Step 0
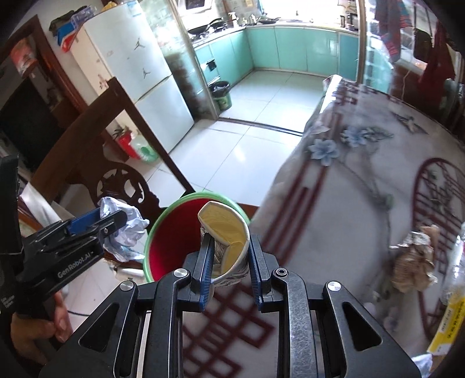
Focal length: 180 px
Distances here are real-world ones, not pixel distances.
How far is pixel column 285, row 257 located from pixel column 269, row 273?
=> 15.0 cm.
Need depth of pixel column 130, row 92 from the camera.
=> 103.9 cm.
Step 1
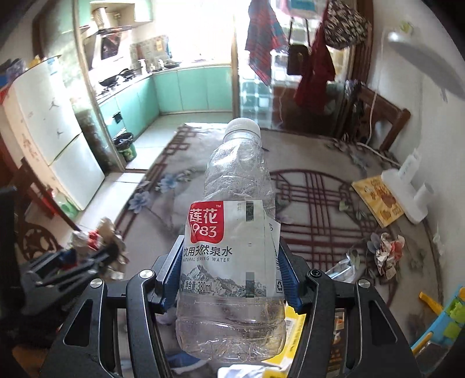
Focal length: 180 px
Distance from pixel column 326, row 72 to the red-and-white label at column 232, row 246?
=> 92.5 cm.
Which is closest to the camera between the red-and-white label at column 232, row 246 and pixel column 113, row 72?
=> The red-and-white label at column 232, row 246.
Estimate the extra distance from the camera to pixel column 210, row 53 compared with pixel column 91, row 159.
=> 78.6 cm.
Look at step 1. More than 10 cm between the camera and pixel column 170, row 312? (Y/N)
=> Y.
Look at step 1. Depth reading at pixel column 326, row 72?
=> 62.1 cm.
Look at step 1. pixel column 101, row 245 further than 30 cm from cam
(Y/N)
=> N.
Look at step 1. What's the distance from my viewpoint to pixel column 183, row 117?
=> 247.7 cm.
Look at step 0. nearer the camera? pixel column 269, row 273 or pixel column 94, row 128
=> Pixel column 269, row 273.
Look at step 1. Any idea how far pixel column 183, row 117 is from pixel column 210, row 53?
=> 115.4 cm.
